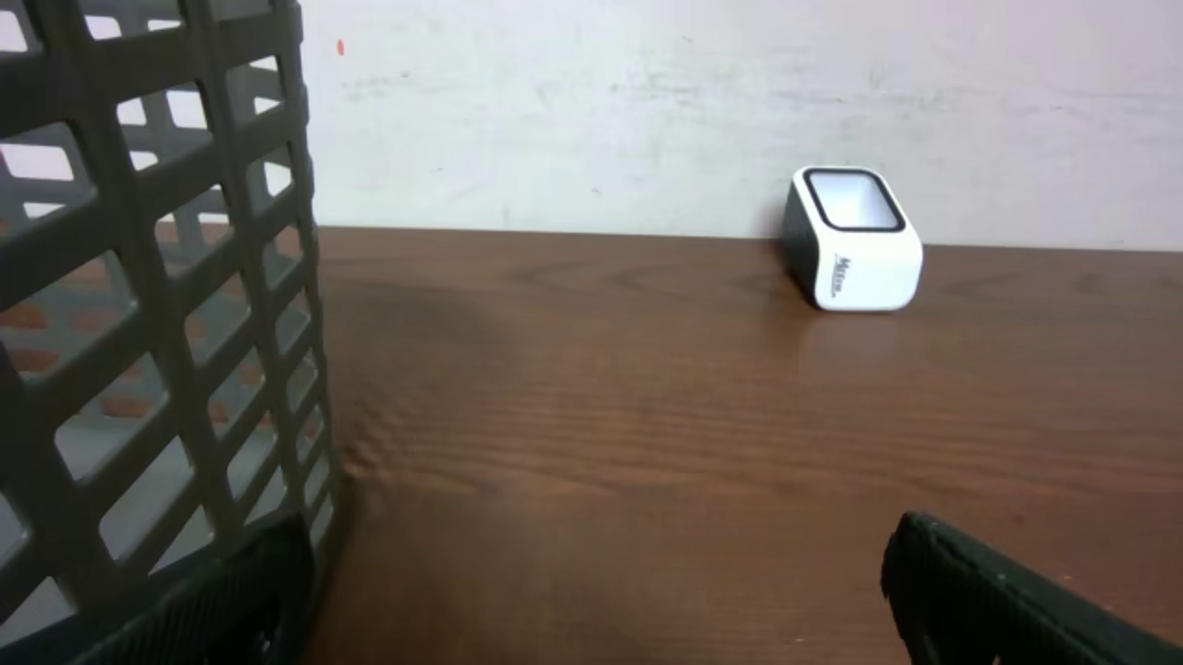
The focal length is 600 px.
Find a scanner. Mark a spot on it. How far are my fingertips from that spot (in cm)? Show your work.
Where the fingertips would meet: at (589, 545), depth ≈ 9.5 cm
Scanner: at (854, 242), depth ≈ 45.7 cm
Ahead = object depth − fingertip depth = 45.7 − 9.5 = 36.2 cm
Right of the fingertips ≈ 19.9 cm
Down from the fingertips ≈ -10.3 cm
Total distance = √(ahead² + right² + down²) = √(36.2² + 19.9² + (-10.3)²) = 42.6 cm
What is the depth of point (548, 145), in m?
0.55
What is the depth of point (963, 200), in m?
0.58
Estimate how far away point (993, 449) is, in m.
0.36
